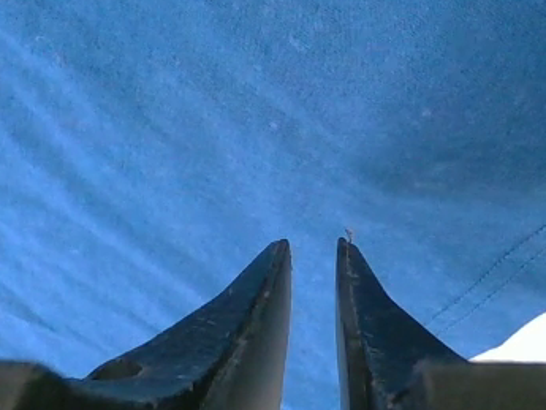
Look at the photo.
Prompt: Is it more than 10 centimetres from the camera to the surface at (322, 273)?
Response: Yes.

Prompt: Is the surface at (439, 195) in excess of 35 centimetres from the lens?
Response: No.

Prompt: How far is the surface at (486, 271) from me, looking through this camera (centimetres)? A rough figure will do. Leave out the unit.
Response: 19

Prompt: Which of these is closer to the viewer: the surface at (350, 141) or the surface at (34, 265)?
Response: surface at (350, 141)

Prompt: Can you tell how far the surface at (192, 247) is from the camera (centimetres)? A rough figure will do. Leave out the unit.
Response: 23

Prompt: What is the direct line distance between the surface at (192, 247) and the surface at (486, 271) (centimetres)? A rough figure will do. Leave out the unit.
Response: 10

Prompt: Estimate depth: the surface at (320, 309). In centimetres, please. A rough figure will do. Leave out the unit.
Response: 23

